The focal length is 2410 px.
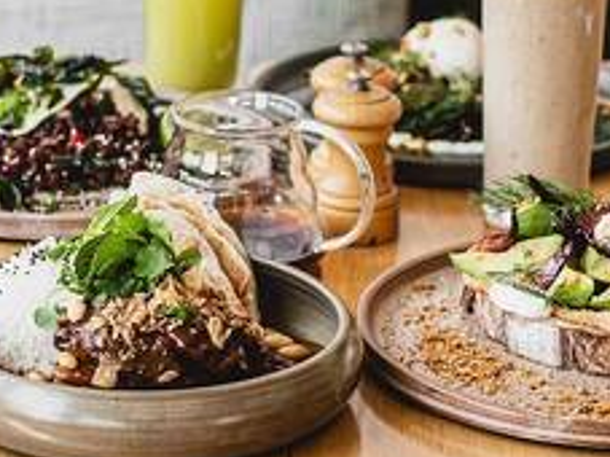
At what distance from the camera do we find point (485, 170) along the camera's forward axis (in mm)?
1992

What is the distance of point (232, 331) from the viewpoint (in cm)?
157

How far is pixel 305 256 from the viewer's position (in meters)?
1.82

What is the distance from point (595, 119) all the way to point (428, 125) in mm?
143

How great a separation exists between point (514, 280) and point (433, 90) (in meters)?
0.48

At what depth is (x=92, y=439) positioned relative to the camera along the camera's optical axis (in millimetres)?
1499

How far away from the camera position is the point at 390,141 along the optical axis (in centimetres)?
206

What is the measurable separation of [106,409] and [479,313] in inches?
13.2

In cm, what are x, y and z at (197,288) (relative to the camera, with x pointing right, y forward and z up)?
(-7, 158, -4)

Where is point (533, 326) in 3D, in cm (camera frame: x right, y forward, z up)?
(16, 167, -7)

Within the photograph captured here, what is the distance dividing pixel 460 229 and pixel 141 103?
0.99 ft

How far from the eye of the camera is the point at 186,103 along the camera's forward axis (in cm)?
181

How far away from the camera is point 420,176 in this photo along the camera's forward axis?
2047mm

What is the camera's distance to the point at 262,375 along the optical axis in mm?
1574

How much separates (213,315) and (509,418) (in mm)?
201

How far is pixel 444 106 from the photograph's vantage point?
6.92ft

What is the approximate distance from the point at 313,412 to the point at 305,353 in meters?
0.09

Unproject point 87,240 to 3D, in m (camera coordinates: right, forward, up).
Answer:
(-0.14, 1.59, -0.01)
